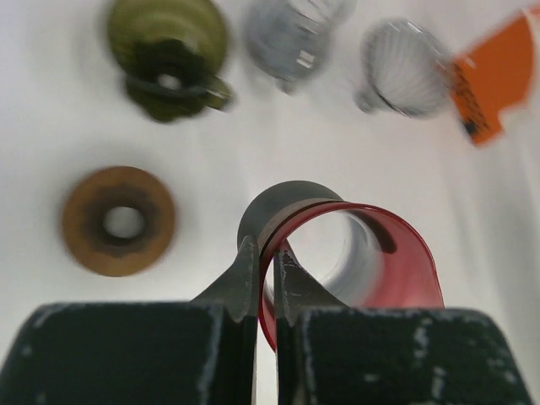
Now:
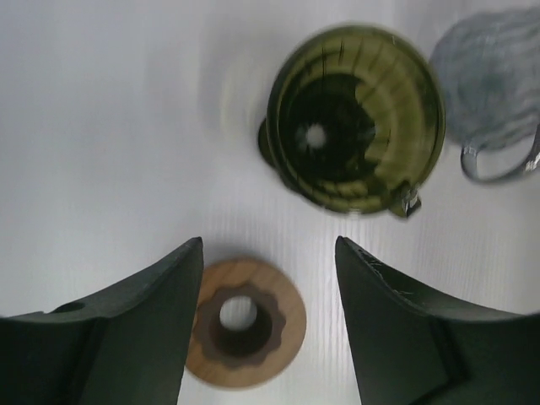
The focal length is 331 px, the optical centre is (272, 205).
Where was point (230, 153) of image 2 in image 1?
[105, 99]
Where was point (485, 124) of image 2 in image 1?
[280, 54]
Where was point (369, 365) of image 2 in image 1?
on the gripper
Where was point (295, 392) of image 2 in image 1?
[187, 290]
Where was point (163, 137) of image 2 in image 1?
[48, 90]
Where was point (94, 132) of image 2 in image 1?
out of view
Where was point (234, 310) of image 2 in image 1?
[120, 220]
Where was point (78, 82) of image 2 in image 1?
out of view
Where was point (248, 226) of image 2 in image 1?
[125, 151]
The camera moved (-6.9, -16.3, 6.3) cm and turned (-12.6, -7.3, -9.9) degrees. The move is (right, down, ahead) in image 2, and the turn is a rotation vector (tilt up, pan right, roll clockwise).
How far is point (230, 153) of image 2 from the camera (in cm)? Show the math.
Same point in image 1: (105, 99)
Lens distortion: small
Without the rotation = (105, 99) rotated by (12.6, 7.3, 9.9) degrees = (168, -6)
Shift in y = -6 - 153 = -159 px
Pixels from centre = -6 - 205 = -211 px
Depth = (focal length · move down - pixels from centre · move ahead) / shift = (331 · (-16.3) - (-211) · 6.3) / (-159) = (-5395.3 - (-1329.3)) / (-159) = -4066 / (-159) = 25.6 cm
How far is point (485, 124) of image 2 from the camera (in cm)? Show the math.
Same point in image 1: (280, 54)
Lens distortion: small
Without the rotation = (280, 54) rotated by (12.6, 7.3, 9.9) degrees = (364, -41)
Shift in y = -41 - 124 = -165 px
Pixels from centre = -41 - 205 = -246 px
Depth = (focal length · move down - pixels from centre · move ahead) / shift = (331 · (-16.3) - (-246) · 6.3) / (-165) = (-5395.3 - (-1549.8)) / (-165) = -3845.5 / (-165) = 23.3 cm
